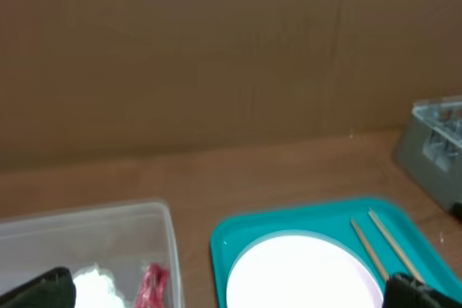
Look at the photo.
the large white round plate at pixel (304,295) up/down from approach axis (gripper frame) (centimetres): down 25
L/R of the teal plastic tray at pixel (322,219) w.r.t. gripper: right
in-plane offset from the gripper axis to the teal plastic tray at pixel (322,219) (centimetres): right 14 / down 22
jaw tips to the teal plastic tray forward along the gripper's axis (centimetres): 35
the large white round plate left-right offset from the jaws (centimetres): right 9
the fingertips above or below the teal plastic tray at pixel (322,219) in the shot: below
